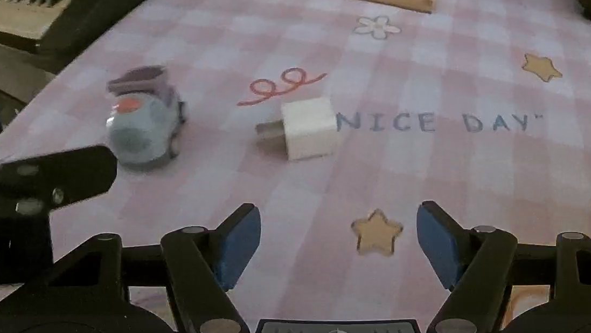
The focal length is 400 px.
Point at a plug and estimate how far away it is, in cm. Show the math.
Pixel: (309, 129)
Opposite edges: (258, 136), (336, 124)
Apparent size = sqrt((336 - 258)^2 + (136 - 124)^2) = 79 px
Actual size: about 4.6 cm
Depth = focal length * actual size / apparent size = 400 * 4.6 / 79 = 23.3 cm
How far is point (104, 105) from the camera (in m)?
0.27
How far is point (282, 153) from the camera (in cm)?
23.6
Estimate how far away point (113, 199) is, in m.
0.21
